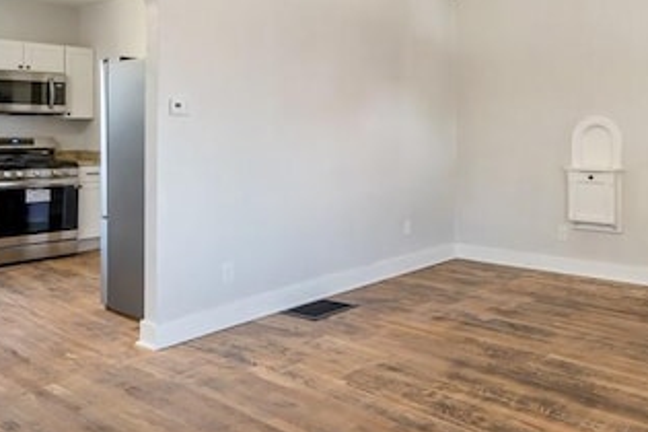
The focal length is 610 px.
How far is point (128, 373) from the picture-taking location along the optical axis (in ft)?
11.8

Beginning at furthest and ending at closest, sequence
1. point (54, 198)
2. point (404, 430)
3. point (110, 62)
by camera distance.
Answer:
point (54, 198), point (110, 62), point (404, 430)

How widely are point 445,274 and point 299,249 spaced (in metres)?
1.45

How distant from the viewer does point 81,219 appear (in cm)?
678

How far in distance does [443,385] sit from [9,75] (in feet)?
18.0

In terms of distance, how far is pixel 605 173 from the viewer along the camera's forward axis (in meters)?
4.77

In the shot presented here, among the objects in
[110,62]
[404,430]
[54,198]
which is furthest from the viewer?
[54,198]

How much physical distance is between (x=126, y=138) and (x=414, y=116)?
7.90ft

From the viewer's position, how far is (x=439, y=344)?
3.69 meters

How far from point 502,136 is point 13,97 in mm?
4833

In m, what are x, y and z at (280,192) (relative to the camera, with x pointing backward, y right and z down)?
(-4.49, -0.28, -0.19)

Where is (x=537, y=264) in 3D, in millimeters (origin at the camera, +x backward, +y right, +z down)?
(-5399, 1961, 440)

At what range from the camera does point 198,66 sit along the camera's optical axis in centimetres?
389

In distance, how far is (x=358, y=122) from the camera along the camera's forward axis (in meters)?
4.98

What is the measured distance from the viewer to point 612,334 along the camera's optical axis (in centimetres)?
365

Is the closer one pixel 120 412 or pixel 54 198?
pixel 120 412

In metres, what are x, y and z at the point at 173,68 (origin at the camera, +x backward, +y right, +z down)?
(-3.77, -0.87, -0.90)

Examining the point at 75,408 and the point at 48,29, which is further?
the point at 48,29

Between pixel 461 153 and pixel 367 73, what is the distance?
1480 millimetres

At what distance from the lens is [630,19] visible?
4.52 meters

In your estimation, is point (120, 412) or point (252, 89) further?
point (252, 89)

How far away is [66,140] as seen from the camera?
7381mm

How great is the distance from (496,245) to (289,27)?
2863 millimetres
